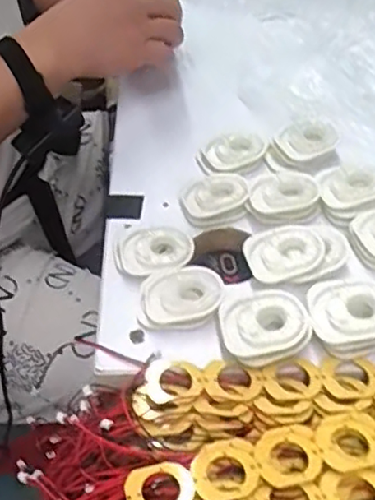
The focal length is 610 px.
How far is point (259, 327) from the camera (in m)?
0.41
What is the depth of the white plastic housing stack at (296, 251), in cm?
47.0
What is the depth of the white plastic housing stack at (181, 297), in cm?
45.0
